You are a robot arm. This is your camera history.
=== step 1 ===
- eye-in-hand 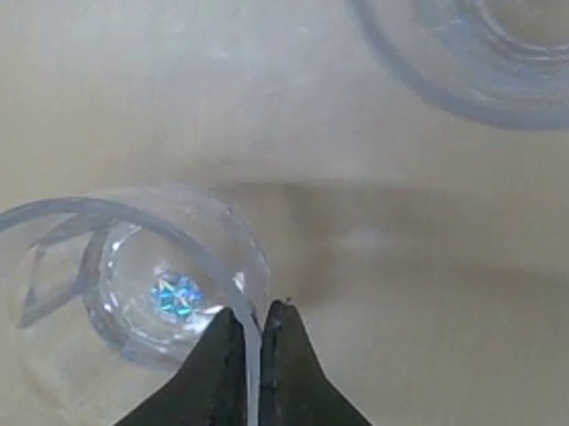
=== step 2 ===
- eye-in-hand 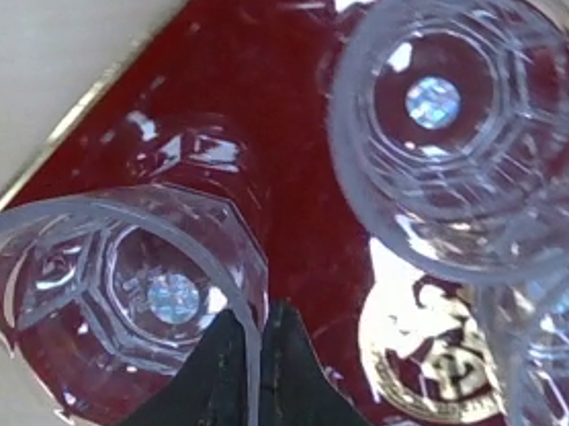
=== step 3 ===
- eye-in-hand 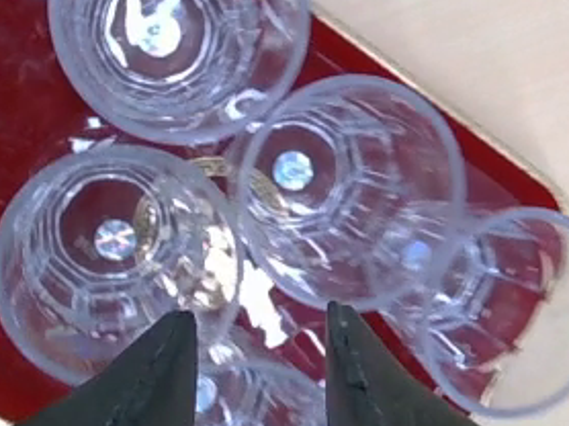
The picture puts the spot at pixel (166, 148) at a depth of 26.6 cm.
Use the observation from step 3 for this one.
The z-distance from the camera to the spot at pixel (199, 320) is 27.3 cm.
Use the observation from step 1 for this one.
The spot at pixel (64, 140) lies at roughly 23.6 cm from the camera.
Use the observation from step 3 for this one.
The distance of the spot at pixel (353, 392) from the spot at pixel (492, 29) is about 22.0 cm.
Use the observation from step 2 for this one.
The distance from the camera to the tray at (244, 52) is 21.6 cm.
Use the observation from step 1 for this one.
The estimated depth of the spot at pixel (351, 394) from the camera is 21.7 cm.
